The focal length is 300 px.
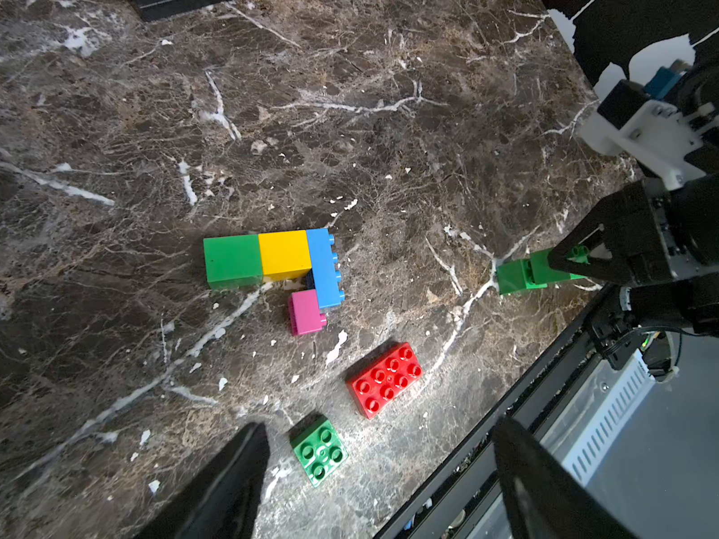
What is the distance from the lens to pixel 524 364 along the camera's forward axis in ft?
1.107

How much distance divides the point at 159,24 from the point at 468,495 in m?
0.509

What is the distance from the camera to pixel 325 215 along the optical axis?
0.301 meters

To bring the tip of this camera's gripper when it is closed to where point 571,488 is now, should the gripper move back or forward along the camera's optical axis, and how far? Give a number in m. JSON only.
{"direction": "back", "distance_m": 0.032}

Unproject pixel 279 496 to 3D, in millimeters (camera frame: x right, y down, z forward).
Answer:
(-60, 162, 238)

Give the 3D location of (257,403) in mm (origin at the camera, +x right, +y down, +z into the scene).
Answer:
(-80, 99, 247)

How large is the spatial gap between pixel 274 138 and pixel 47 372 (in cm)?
24.0

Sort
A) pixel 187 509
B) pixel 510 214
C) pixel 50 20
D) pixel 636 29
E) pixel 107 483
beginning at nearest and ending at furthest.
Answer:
pixel 187 509 < pixel 107 483 < pixel 50 20 < pixel 510 214 < pixel 636 29

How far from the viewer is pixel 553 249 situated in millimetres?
259

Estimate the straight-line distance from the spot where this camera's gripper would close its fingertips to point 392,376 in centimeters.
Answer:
17.7

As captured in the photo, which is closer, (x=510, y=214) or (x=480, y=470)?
(x=480, y=470)

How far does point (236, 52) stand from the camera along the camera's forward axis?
1.019 feet

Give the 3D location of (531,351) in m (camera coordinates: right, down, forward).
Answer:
(0.202, 0.089, 0.344)

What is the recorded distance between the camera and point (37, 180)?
0.235 meters

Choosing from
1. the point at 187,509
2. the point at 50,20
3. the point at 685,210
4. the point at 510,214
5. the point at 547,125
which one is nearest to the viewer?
the point at 187,509

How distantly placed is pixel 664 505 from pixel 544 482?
48.8 cm

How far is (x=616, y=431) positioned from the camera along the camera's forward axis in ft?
1.163

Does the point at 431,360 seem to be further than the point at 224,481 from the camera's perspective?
Yes

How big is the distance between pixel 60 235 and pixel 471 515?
0.403 m

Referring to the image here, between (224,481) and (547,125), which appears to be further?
(547,125)

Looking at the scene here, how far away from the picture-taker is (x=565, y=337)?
1.206ft

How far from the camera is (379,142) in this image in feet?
1.124

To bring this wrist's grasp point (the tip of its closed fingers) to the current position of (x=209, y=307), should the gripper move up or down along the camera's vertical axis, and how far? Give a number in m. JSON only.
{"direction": "up", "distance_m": 0.020}

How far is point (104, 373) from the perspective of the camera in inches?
8.76

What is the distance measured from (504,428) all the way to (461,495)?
251 mm

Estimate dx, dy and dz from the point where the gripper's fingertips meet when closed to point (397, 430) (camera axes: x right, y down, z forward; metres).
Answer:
(0.030, 0.089, 0.181)

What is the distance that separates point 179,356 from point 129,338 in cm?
3.5
